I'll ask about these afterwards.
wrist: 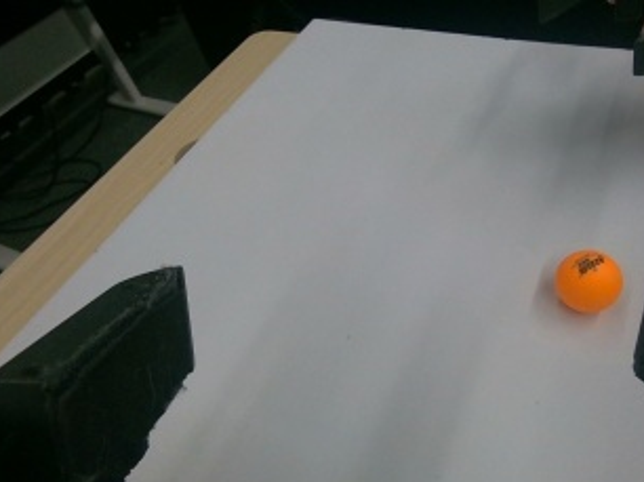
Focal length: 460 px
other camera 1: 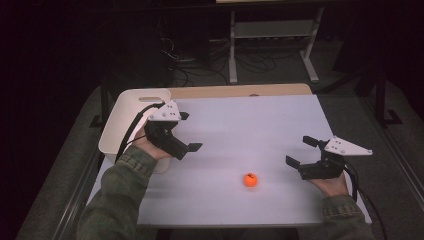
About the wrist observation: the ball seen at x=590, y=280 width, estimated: 4.0cm.
